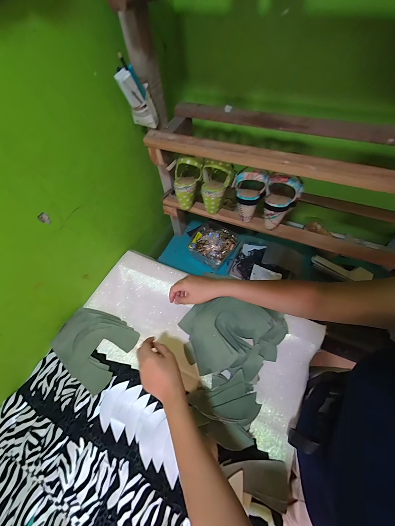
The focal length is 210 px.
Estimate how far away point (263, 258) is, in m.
0.712
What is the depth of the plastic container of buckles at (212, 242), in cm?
81.4
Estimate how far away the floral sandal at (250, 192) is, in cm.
55.4
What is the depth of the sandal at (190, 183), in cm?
59.3
